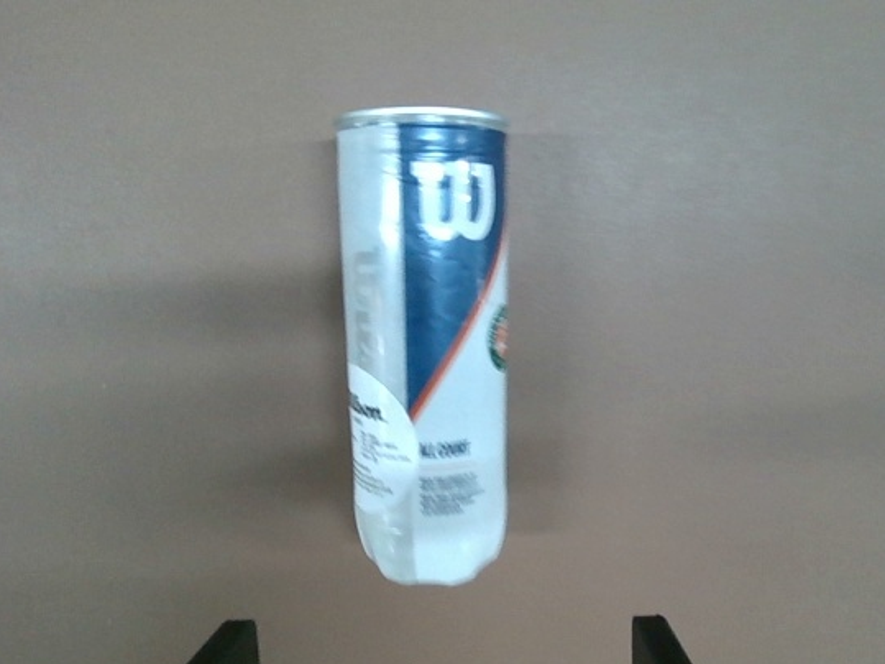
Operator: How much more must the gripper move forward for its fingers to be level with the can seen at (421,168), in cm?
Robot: 9.1cm from the fingertips.
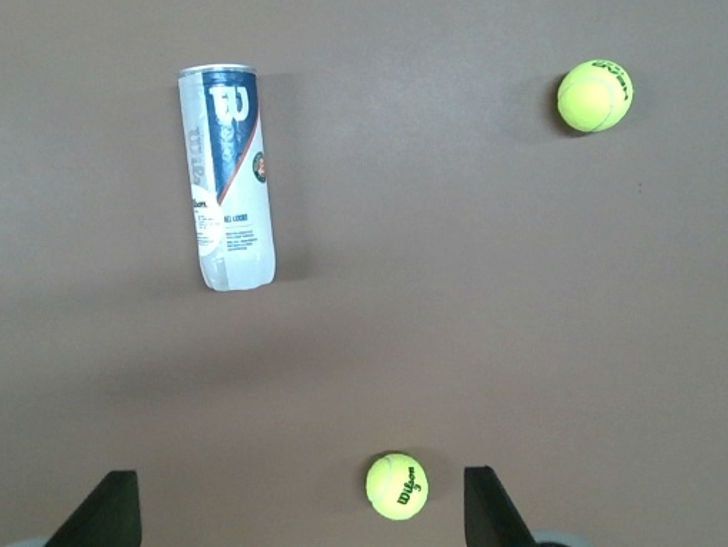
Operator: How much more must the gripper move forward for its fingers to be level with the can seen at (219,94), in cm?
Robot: 34.9cm from the fingertips.
